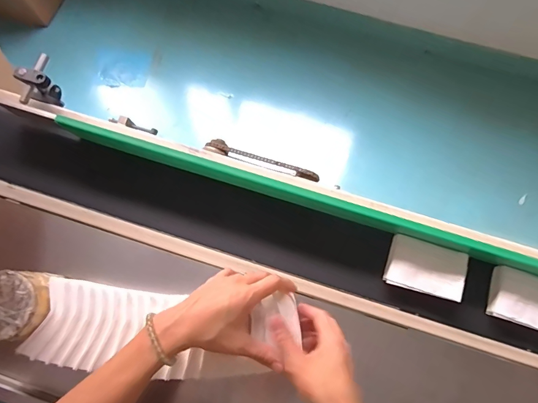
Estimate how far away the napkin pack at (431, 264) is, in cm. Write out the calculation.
Edges: (387, 257), (465, 279)
True span: about 11.3 cm
Span in pixels = sqrt((465 - 387)^2 + (279 - 257)^2) = 81 px
Focal length: about 360 px
Distance from the camera = focal length * true span / span in pixels = 360 * 11.3 / 81 = 50.2 cm
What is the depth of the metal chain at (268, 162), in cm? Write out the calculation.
Edges: (206, 142), (319, 178)
True span: about 20.9 cm
Span in pixels = sqrt((319 - 206)^2 + (178 - 142)^2) = 119 px
Distance from the camera = focal length * true span / span in pixels = 360 * 20.9 / 119 = 63.2 cm
